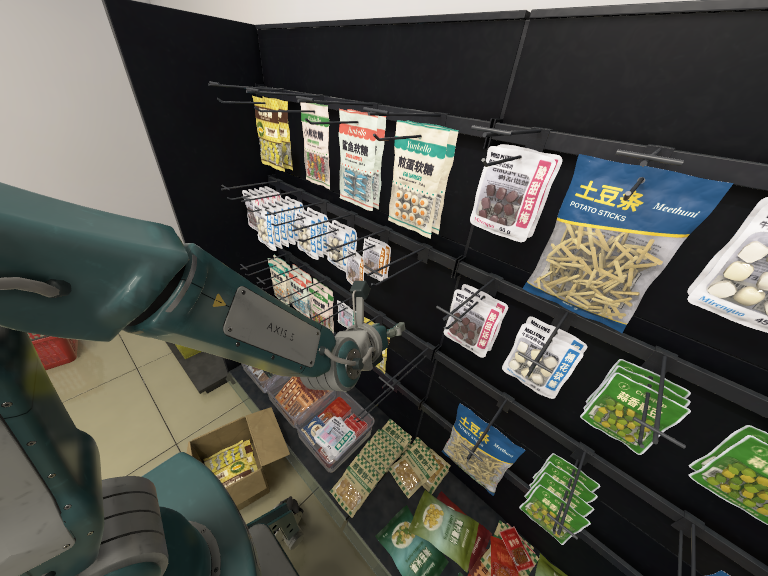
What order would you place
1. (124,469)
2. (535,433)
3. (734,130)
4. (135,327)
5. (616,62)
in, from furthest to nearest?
(124,469) > (535,433) > (616,62) > (734,130) > (135,327)

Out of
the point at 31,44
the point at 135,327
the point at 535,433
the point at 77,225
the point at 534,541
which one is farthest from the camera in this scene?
the point at 31,44

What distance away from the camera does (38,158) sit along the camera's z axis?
61.88 inches

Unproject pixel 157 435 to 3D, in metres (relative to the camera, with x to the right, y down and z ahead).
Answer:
(-1.060, 0.690, 1.384)

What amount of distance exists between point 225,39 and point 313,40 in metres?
0.334

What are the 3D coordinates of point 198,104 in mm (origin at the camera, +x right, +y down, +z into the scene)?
(-617, -610, 982)

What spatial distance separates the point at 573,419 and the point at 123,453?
5.824 ft

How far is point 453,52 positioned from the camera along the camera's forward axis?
62.5 centimetres

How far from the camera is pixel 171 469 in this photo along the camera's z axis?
53.3 cm

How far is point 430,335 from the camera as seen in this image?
100.5cm

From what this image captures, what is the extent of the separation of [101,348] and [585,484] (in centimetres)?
242.1

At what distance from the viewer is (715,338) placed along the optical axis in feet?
1.693

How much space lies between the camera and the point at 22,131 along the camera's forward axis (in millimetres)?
1496

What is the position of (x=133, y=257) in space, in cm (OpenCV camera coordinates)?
(-15.2, -1.9, 18.0)

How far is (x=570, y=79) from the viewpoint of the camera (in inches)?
20.31

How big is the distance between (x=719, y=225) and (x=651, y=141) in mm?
168

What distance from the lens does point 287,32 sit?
92.2 cm

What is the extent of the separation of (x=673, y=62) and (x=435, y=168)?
38.1 cm

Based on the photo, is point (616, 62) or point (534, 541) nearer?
point (616, 62)

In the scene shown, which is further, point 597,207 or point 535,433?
point 535,433

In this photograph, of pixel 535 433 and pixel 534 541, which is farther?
pixel 534 541

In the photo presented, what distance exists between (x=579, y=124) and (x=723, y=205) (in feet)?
0.820

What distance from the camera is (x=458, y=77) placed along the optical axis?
0.637 metres
